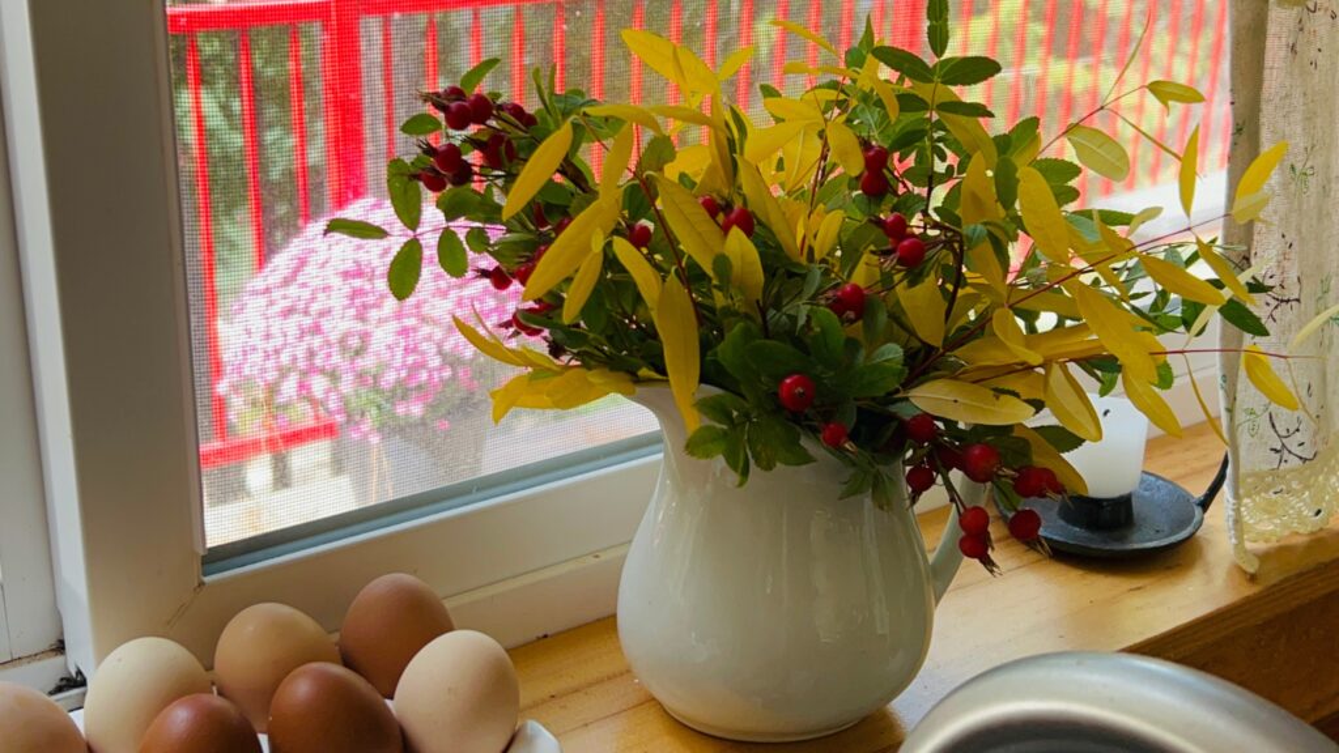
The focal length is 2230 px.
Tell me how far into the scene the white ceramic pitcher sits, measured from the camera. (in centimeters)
88.4 cm
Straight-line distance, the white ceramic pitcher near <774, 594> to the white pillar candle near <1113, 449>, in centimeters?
30.5 cm
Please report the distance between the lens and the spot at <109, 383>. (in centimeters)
88.0 cm
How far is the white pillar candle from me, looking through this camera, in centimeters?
112.4 cm
